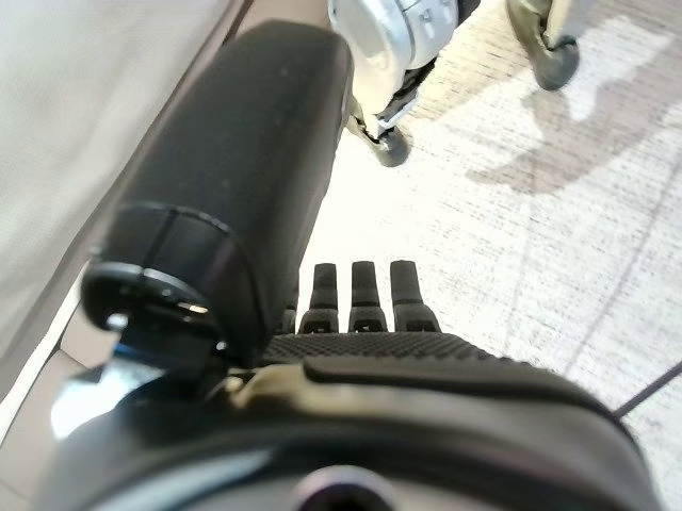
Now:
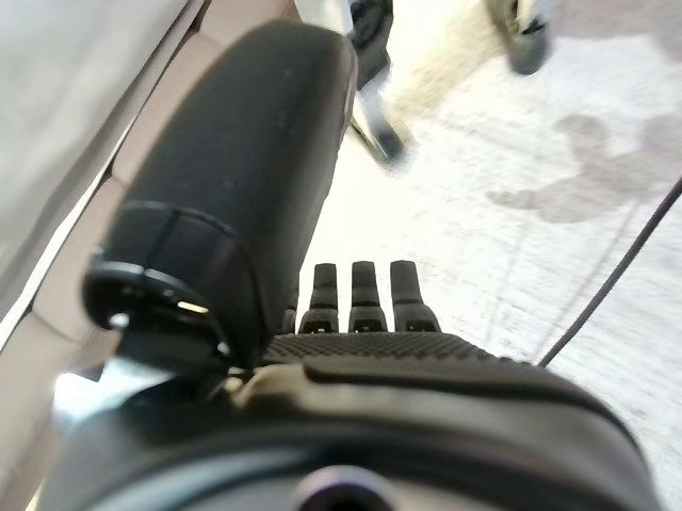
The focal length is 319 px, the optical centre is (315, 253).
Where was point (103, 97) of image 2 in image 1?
[132, 129]
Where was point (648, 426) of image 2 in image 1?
[663, 436]
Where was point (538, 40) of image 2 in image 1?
[567, 56]
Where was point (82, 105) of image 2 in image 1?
[111, 140]
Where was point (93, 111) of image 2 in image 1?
[122, 144]
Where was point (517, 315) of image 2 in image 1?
[544, 333]
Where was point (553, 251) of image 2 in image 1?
[581, 271]
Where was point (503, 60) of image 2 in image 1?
[533, 74]
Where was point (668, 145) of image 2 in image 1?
out of view
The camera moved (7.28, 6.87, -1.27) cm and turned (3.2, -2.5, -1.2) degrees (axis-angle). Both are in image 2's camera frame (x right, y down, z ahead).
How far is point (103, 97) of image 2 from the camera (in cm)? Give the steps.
Same point in image 1: (132, 129)
Lens distortion: small
With the camera's turn undone = (132, 129) rotated by (-3.2, 2.5, 1.2) degrees = (156, 148)
Disparity in x = 156 - 103 = 53 px
Pixels from centre = 156 - 315 = -159 px
Depth = (focal length · move right - pixels from centre · move ahead) / disparity = (319 · 7.28 - (-159) · (-1.27)) / 53 = (2322.32 - 201.93) / 53 = 2120.39 / 53 = 40.0 cm
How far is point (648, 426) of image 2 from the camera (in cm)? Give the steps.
Same point in image 1: (663, 436)
Lens distortion: too large to triangulate
Estimated depth ≈ 45.5 cm
